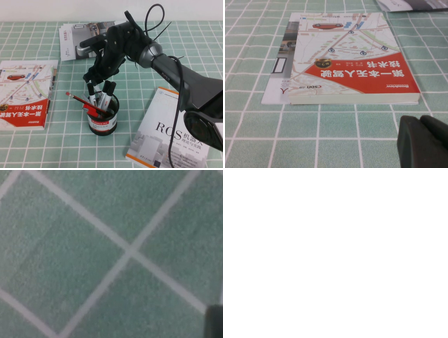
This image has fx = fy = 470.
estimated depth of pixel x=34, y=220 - 167 mm.
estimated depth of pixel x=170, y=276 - 162 mm.
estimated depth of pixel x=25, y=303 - 168 mm.
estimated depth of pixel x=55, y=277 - 166 mm.
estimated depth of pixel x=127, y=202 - 163 mm.
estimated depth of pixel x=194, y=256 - 161 mm.
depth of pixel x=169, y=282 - 162 mm.
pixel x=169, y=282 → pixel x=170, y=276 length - 2 mm.
